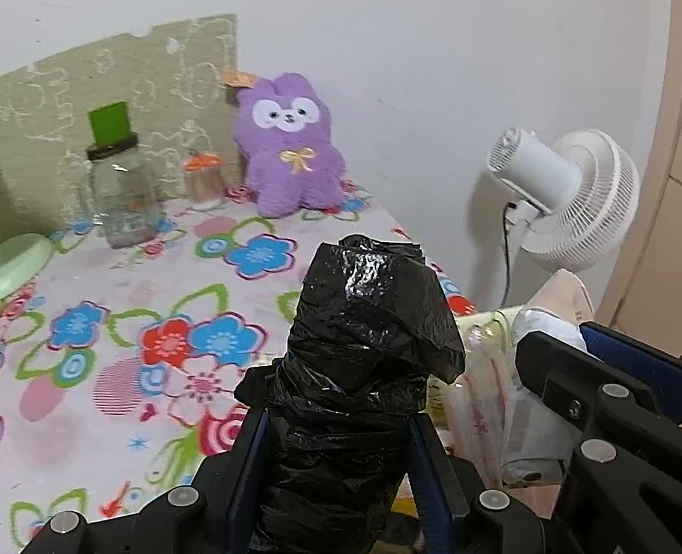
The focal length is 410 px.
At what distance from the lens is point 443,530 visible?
0.068 meters

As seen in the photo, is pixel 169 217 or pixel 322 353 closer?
pixel 322 353

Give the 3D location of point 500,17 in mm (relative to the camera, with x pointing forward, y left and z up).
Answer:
(603, -296, 492)

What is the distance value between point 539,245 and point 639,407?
2.183ft

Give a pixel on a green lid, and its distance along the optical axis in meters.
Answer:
(111, 123), 0.407 meters

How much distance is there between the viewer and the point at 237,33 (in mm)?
510

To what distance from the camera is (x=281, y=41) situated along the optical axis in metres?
0.538

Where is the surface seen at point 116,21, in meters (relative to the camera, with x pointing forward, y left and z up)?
(0.431, 0.315, 0.376)

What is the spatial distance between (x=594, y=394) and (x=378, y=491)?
2.43 inches

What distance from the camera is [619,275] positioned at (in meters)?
1.040

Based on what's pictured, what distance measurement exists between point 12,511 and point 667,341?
1358mm

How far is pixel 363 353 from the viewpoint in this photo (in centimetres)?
9.2

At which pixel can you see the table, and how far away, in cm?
(21, 403), 26.8 cm

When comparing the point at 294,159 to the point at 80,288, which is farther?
the point at 294,159

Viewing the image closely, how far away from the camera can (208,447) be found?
25.0 centimetres

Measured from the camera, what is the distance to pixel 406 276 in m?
0.094

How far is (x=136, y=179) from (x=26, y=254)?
0.687ft

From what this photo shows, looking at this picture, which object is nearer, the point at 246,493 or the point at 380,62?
the point at 246,493

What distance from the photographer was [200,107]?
1.814ft

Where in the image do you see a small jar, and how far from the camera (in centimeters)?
(204, 179), 52.3 centimeters
